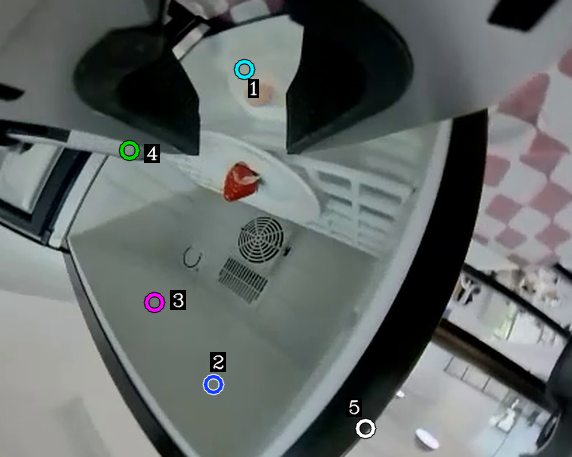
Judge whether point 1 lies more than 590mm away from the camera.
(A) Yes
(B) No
(B)
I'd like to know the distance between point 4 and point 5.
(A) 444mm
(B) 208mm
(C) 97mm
(B)
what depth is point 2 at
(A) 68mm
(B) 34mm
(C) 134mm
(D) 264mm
(C)
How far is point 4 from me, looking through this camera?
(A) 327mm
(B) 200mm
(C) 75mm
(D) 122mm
(D)
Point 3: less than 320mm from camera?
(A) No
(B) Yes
(B)
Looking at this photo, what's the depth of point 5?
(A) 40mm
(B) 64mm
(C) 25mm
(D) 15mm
(B)
